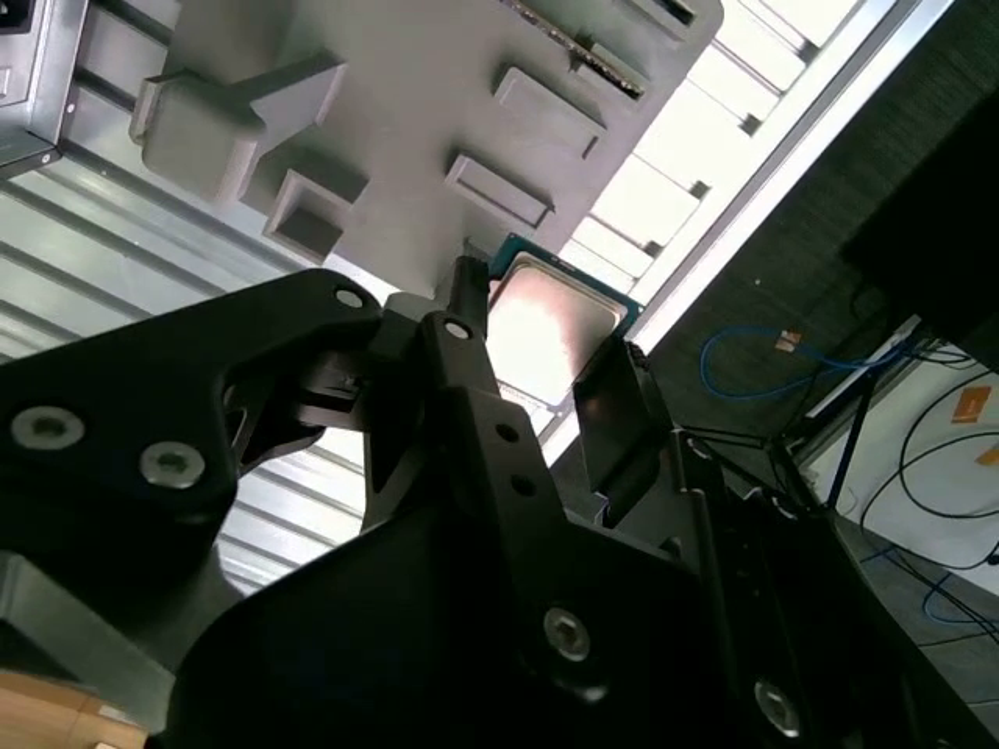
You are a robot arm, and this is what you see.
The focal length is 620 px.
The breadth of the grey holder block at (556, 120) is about 19 millimeters.
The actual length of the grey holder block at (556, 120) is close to 54 millimeters.
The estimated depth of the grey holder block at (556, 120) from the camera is 298 millimeters.
